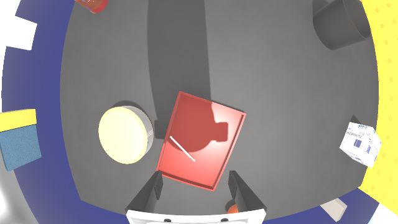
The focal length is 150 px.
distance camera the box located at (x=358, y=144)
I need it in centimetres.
16.5
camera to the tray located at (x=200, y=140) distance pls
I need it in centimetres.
21.7
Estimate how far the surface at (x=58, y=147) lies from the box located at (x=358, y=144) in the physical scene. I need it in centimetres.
213.1
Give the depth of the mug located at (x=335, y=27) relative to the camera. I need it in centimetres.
14.1
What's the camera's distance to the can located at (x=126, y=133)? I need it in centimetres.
18.7
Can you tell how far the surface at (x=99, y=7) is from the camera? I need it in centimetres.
18.9
